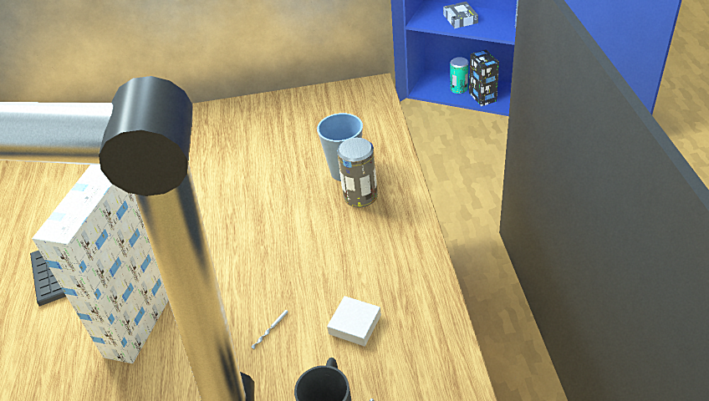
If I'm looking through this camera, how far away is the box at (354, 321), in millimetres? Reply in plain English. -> Around 1101 mm.
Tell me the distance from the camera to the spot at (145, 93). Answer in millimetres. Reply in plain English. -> Roughly 564 mm from the viewpoint.
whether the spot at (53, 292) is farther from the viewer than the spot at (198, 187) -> No
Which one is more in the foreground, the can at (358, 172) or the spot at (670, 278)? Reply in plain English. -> the spot at (670, 278)
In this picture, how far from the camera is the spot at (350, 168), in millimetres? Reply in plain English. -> It's 1244 mm away.
